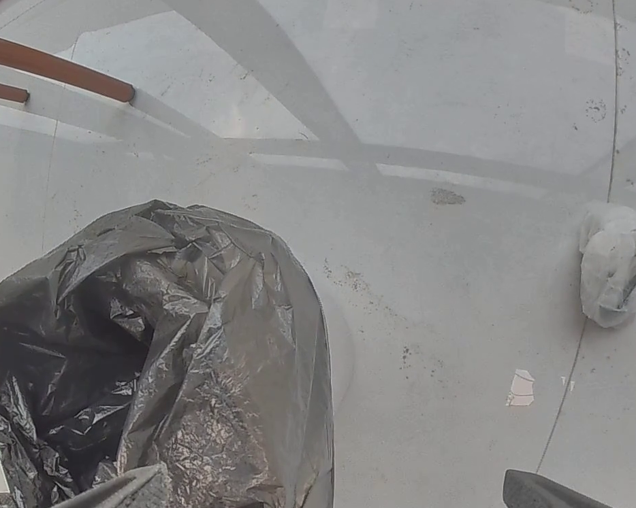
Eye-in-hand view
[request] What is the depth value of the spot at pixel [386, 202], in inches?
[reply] Approximately 13.2 inches.
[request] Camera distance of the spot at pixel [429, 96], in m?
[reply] The spot at pixel [429, 96] sits about 0.321 metres away.
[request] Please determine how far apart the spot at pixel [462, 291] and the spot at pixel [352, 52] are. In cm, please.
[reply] They're about 26.5 centimetres apart.
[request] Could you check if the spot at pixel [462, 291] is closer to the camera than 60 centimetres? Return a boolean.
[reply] True
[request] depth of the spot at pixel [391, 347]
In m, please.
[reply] Depth: 0.336 metres.
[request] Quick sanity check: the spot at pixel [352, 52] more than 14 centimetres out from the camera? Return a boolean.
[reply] True
